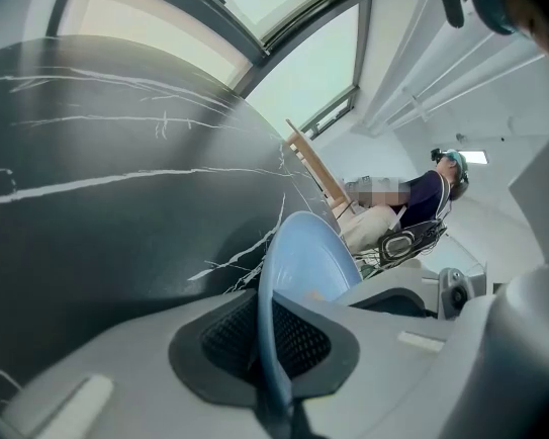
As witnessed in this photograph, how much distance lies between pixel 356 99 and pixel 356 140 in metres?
0.959

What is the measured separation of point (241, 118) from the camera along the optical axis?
0.956 feet

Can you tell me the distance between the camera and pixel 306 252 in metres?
0.183

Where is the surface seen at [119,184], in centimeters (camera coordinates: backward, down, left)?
(-6.8, -2.2, 9.8)

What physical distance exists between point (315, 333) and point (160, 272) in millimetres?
88

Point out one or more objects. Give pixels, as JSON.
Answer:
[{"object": "seated person", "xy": [426, 193]}]

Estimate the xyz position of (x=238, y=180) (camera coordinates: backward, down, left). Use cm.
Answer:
(-17.0, -4.5, 4.2)

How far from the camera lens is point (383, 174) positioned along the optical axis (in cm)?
303.1

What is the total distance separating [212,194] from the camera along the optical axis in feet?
0.426

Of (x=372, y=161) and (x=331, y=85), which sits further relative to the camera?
(x=372, y=161)

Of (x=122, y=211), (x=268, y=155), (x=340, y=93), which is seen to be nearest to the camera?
(x=122, y=211)

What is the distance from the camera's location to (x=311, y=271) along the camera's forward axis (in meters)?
0.175

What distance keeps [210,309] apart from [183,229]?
55 millimetres

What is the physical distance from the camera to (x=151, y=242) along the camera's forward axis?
73 millimetres

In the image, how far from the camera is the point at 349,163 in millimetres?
3108

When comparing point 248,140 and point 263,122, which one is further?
point 263,122

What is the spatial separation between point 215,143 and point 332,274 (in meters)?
0.239

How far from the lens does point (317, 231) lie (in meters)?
0.209
